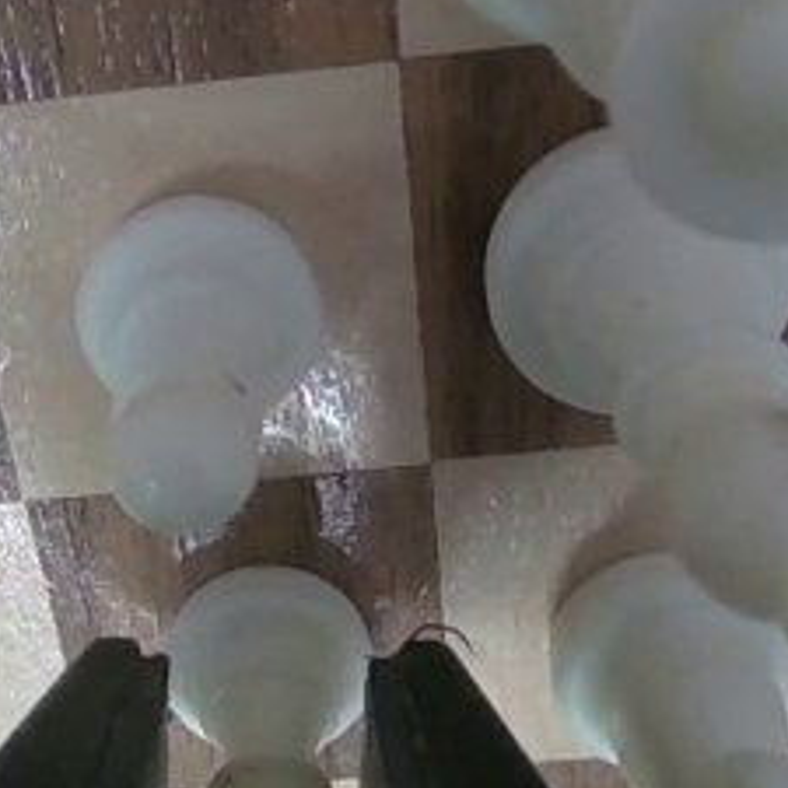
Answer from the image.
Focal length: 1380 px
Can I get the width of the placed pawn at pixel (197, 302)?
(a) 15 millimeters (b) 27 millimeters
-> a
What distance is there between the placed pawn at pixel (197, 302) and the white pawn at pixel (639, 320)?
(a) 13 millimeters (b) 27 millimeters
-> b
